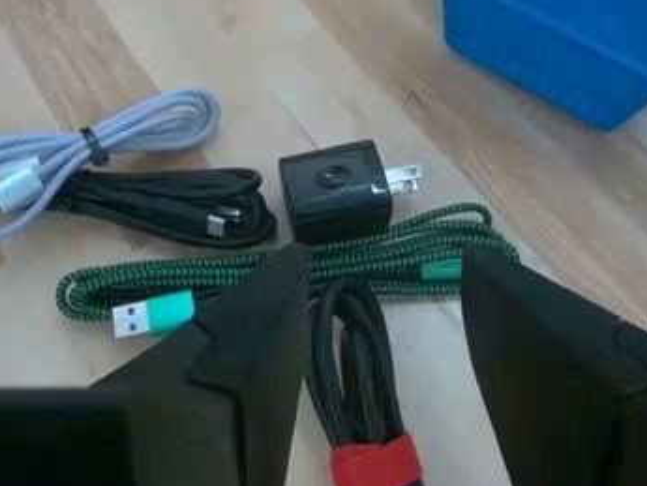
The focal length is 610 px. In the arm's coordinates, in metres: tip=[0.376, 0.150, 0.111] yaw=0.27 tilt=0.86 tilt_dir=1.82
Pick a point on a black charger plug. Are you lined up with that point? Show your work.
Black charger plug: at (331, 188)
Going straight down, the gripper lands at: (351, 374)
Gap right in the image: about -0.007 m
Gap up in the image: about 0.065 m
Image right, in the arm's axes = (cos(yaw), sin(yaw)) = (cos(0.27), sin(0.27)) = (0.964, 0.267)
Image up, in the arm's axes = (-sin(yaw), cos(yaw)) = (-0.267, 0.964)
Move = gap right * image right + gap up * image up = -0.007 * (0.964, 0.267) + 0.065 * (-0.267, 0.964) = (-0.024, 0.061) m
Target = tip + move = (0.376, 0.150) + (-0.024, 0.061) = (0.352, 0.211) m
Distance to move = sqrt((-0.024)^2 + 0.061^2) = 0.066 m
Lined up (within 0.02 m)? 0.066 >= 0.02, so no
